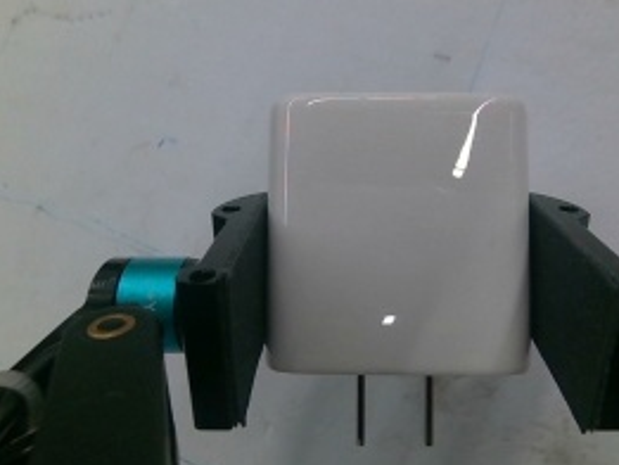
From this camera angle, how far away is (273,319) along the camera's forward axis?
0.326 feet

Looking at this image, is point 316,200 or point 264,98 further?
point 264,98

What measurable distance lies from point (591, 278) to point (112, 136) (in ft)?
0.537

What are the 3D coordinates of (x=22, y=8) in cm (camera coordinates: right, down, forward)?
(-11.3, -8.9, 20.9)

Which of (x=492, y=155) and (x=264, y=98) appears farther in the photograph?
(x=264, y=98)

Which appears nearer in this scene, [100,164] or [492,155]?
[492,155]

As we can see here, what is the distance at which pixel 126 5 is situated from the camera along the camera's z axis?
0.195 meters

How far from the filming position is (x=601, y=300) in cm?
7.1

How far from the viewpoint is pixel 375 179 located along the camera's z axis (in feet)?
0.315

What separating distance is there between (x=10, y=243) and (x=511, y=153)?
0.174 m

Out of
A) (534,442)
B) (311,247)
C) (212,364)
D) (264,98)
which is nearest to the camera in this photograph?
(212,364)

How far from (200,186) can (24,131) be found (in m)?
0.077

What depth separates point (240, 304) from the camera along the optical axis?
0.082 m

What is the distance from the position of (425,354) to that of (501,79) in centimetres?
9.7

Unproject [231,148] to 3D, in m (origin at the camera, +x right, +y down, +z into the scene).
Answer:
(-0.026, -0.028, 0.173)

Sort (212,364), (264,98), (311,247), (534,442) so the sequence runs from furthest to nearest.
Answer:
(264,98), (534,442), (311,247), (212,364)

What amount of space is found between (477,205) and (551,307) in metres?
0.022

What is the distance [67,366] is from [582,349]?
0.072m

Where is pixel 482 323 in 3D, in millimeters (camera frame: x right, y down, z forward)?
(32, 17, 94)

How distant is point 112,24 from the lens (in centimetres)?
19.6

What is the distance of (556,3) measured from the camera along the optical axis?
0.152 meters

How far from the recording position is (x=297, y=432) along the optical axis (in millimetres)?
150

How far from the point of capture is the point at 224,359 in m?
0.077
